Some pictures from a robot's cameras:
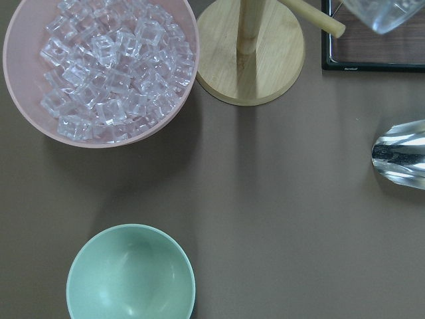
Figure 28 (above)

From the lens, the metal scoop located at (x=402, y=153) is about 367 millimeters away.
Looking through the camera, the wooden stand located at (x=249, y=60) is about 393 millimeters away.
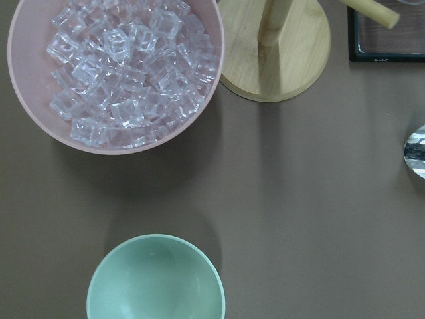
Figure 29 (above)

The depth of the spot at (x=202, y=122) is 371 millimeters.
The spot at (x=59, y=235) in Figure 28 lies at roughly 386 millimeters from the camera.
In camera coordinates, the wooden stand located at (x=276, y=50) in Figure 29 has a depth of 365 millimeters.
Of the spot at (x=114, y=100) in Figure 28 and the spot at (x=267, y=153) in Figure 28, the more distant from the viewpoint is the spot at (x=267, y=153) in Figure 28.
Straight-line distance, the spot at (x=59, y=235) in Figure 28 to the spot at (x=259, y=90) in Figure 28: 311 millimeters.
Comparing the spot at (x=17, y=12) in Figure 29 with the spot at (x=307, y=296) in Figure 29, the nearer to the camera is the spot at (x=17, y=12) in Figure 29.
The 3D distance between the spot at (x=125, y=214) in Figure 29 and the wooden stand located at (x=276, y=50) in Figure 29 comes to 264 millimeters.
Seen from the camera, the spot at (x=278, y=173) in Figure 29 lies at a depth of 365 millimeters.
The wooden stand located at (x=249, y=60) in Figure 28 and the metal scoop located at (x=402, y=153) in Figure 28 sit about 217 millimeters from each other.
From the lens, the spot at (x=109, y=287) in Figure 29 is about 326 millimeters away.
